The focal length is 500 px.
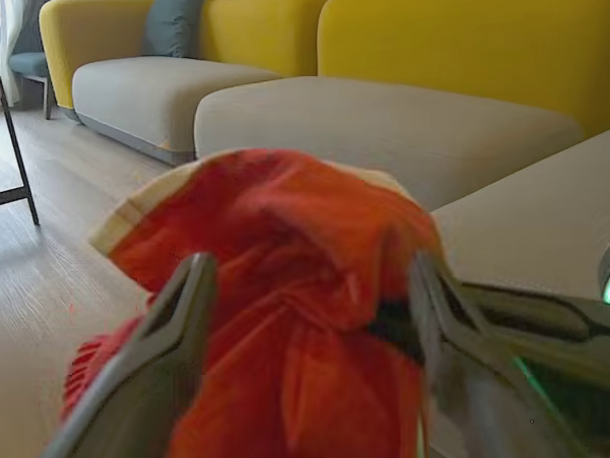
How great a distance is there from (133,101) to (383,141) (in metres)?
1.25

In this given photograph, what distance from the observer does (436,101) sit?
4.280 feet

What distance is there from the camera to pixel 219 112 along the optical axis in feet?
5.10

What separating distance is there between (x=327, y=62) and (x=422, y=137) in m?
0.95

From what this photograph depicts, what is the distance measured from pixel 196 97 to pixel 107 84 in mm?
597

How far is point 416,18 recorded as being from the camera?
4.987ft

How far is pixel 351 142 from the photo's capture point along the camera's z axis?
1154 mm

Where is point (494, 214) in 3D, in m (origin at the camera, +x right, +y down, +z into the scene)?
(0.246, -0.019, 0.634)

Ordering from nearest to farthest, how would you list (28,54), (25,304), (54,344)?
(54,344), (25,304), (28,54)

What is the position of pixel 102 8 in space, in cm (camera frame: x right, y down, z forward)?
(-100.0, -108.6, 242.0)

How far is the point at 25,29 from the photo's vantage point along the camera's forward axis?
9.602 feet

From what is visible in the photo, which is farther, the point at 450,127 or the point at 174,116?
the point at 174,116

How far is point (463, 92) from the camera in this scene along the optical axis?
145.7 cm

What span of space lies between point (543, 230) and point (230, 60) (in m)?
1.95

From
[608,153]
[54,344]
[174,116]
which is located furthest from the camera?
[174,116]

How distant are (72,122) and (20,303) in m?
1.79

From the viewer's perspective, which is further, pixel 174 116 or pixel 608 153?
pixel 174 116

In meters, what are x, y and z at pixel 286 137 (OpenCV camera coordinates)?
(-0.051, -0.247, 1.324)

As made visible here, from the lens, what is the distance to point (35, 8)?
2.91 meters

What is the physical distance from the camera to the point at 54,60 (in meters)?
2.52

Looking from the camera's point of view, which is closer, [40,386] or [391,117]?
[40,386]

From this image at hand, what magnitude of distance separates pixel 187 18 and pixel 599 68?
1.85m

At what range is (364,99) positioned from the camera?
1360 mm
